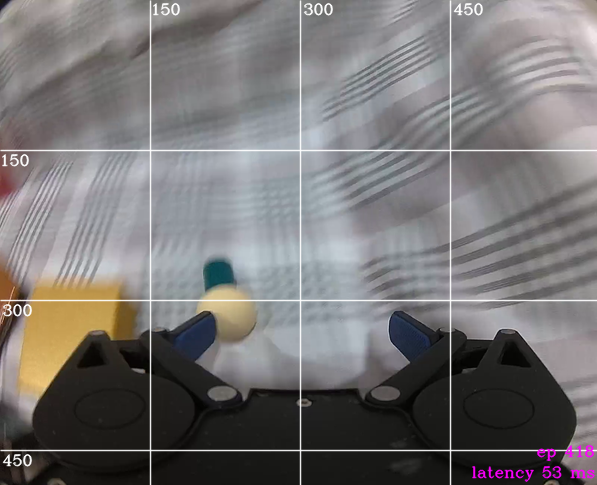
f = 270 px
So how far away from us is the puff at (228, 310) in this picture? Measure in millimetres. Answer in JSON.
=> {"result_mm": 137}
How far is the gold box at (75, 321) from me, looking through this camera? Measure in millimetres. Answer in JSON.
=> {"result_mm": 136}
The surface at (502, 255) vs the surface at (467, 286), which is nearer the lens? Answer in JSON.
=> {"result": "surface at (502, 255)"}
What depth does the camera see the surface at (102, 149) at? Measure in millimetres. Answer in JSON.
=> {"result_mm": 260}
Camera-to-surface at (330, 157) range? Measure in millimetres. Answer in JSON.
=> {"result_mm": 261}
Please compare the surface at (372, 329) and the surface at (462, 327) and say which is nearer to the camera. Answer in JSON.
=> {"result": "surface at (462, 327)"}
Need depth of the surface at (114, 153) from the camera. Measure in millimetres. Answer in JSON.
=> {"result_mm": 268}
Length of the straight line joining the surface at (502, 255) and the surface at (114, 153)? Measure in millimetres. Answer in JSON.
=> {"result_mm": 391}
